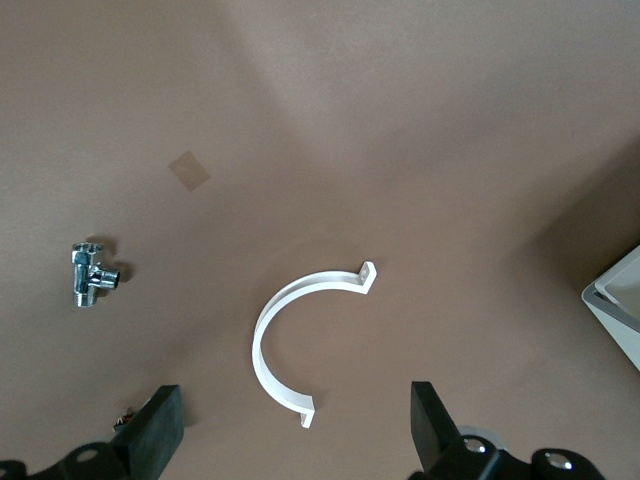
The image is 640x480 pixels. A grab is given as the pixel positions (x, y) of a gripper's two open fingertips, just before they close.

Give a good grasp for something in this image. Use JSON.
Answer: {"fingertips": [[246, 321], [274, 328]]}

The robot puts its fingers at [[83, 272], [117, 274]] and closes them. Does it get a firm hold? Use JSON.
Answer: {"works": false, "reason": "too_narrow"}

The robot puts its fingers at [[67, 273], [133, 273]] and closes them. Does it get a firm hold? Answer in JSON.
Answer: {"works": true}

